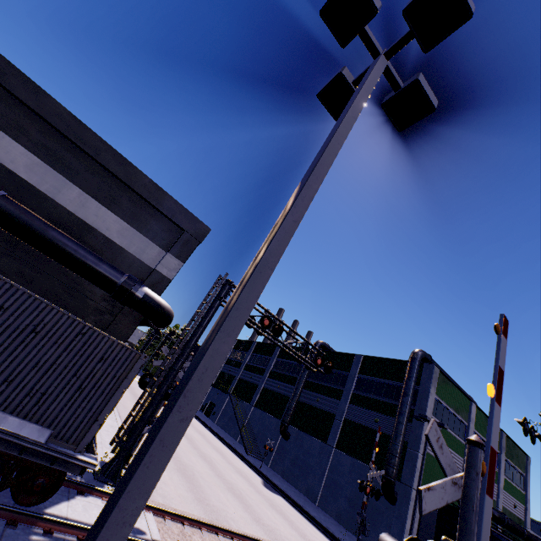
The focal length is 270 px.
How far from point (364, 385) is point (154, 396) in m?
24.7

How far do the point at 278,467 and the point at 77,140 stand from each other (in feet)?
114

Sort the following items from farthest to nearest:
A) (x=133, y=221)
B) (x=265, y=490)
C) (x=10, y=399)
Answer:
(x=265, y=490)
(x=133, y=221)
(x=10, y=399)

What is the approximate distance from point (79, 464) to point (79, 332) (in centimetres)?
314

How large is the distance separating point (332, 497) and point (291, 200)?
100ft

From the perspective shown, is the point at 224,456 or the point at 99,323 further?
the point at 224,456

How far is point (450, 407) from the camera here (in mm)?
25625

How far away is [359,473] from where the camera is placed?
23953 millimetres

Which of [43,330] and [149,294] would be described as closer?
[43,330]

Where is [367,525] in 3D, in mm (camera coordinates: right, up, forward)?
(6452, -16989, 18031)

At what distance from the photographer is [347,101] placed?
5.22 metres

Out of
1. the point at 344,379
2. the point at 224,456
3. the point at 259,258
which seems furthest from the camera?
the point at 344,379

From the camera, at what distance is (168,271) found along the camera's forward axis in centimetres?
1303

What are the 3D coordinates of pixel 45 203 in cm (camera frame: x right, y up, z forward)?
(-912, 272, 1095)

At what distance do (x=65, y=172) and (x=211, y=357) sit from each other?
13.4 meters

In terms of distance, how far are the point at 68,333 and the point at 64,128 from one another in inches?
377

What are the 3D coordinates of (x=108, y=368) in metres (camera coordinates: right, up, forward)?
(-4.40, -2.65, 7.35)

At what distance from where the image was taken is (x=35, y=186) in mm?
10844

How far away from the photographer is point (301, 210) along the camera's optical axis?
288 cm

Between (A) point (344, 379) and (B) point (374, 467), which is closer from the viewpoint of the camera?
(B) point (374, 467)

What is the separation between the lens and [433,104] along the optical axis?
4.64 m

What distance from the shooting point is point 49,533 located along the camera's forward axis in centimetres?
611

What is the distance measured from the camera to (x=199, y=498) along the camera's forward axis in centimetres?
1327
